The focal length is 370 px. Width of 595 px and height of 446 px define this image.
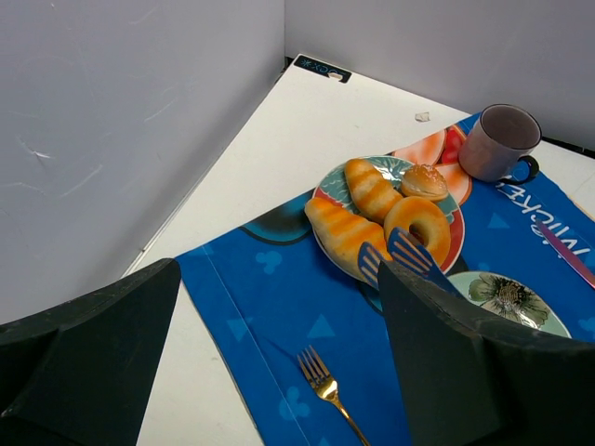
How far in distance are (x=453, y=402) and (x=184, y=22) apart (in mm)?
477

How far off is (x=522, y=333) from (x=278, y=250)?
43.3 centimetres

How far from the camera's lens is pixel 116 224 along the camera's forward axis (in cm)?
47.2

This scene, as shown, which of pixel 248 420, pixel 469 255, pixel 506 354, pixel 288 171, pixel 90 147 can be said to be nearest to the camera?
pixel 506 354

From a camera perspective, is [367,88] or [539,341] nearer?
[539,341]

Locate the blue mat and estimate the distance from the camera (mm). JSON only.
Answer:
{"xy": [270, 307], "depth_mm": 465}

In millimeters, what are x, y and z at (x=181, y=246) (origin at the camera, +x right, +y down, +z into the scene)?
(-151, 28, 505)

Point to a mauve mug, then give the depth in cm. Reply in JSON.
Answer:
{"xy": [497, 138], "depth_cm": 55.6}

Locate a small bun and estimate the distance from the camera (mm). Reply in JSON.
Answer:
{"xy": [425, 181], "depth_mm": 486}

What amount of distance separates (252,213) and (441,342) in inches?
18.07

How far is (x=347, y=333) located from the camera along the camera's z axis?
17.83 inches

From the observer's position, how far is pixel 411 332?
110mm

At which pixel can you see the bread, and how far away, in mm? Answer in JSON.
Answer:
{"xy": [340, 232], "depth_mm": 452}

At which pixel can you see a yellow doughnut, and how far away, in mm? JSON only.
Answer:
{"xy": [418, 228], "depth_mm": 465}

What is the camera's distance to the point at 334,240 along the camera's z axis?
453 mm

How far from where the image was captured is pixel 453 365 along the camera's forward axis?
0.264ft

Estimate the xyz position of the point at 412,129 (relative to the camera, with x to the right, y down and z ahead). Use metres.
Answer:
(0.210, -0.167, 0.628)

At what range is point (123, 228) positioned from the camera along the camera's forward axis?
0.487 m

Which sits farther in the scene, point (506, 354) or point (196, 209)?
point (196, 209)

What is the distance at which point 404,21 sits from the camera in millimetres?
586

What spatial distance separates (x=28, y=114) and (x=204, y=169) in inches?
12.85

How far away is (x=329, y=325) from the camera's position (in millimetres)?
456

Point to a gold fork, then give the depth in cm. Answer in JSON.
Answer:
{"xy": [325, 381], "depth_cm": 42.6}
